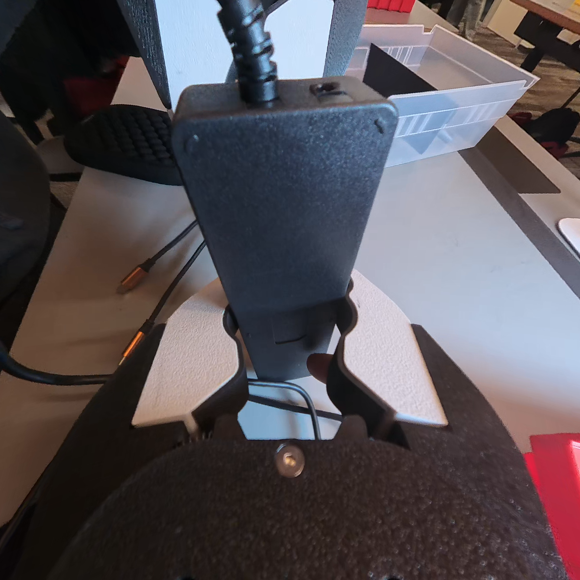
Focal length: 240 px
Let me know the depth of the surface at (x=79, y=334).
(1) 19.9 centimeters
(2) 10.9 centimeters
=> (1)
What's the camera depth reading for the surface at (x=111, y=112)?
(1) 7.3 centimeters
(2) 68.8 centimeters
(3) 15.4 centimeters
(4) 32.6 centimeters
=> (4)
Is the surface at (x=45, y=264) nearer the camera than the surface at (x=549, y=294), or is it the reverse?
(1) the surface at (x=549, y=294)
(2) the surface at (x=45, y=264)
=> (2)
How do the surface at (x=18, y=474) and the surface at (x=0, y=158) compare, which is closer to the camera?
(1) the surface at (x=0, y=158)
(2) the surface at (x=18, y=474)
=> (2)
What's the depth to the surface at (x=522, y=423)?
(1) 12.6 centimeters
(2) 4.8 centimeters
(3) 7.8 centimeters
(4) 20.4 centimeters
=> (4)
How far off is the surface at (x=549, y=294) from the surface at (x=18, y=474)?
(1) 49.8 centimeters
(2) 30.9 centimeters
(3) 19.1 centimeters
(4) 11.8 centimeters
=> (1)
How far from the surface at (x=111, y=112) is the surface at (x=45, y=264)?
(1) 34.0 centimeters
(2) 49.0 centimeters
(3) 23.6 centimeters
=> (3)
